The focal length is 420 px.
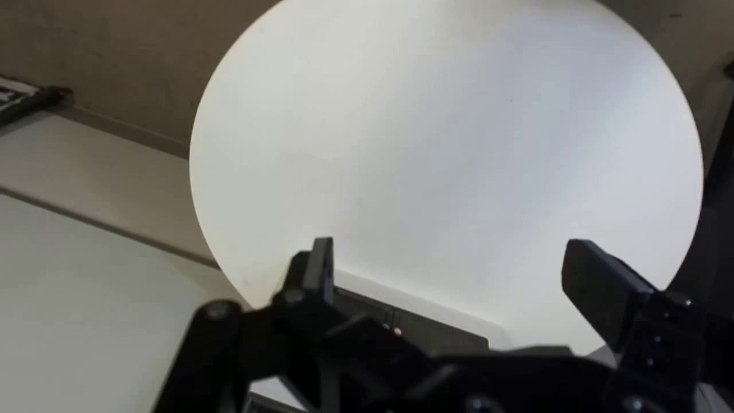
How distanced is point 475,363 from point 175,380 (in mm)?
64

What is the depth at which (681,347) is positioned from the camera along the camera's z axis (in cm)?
9.2

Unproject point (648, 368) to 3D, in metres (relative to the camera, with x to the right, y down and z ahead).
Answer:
(0.057, 0.032, 0.085)

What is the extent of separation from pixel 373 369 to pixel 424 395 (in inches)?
0.49

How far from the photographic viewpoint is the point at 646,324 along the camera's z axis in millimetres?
99

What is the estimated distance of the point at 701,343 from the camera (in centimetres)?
9.4

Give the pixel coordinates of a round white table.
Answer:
(459, 144)

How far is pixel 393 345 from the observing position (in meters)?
0.091

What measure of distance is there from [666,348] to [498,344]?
745 millimetres

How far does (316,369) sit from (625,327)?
0.092 m

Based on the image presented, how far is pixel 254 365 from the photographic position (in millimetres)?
110

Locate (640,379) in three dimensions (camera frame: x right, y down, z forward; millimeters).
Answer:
(52, 33, 80)

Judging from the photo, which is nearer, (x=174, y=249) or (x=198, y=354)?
(x=198, y=354)

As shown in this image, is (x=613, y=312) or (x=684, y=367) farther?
(x=613, y=312)

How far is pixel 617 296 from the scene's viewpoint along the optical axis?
0.129 meters

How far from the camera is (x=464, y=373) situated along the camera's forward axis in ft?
0.272

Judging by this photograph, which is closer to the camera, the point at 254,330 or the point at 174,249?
the point at 254,330

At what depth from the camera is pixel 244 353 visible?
3.94 inches
